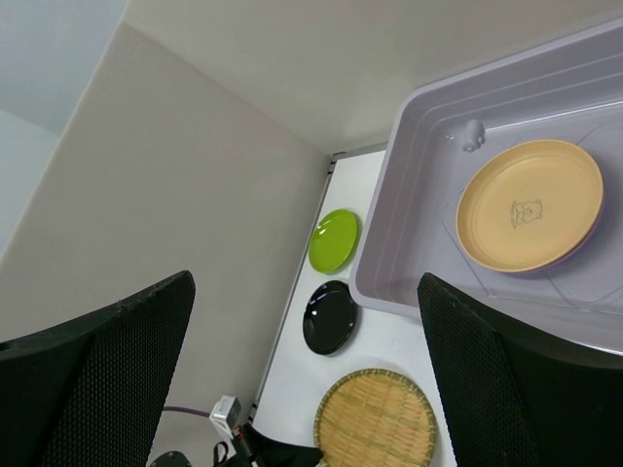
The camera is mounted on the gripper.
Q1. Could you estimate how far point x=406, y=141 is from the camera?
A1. about 0.680 meters

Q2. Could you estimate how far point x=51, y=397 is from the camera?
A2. about 0.070 meters

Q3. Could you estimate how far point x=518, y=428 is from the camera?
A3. about 0.073 meters

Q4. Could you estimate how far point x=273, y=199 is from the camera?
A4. about 0.948 meters

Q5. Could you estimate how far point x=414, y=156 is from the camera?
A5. about 0.690 meters

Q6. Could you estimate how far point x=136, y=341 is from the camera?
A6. about 0.103 meters

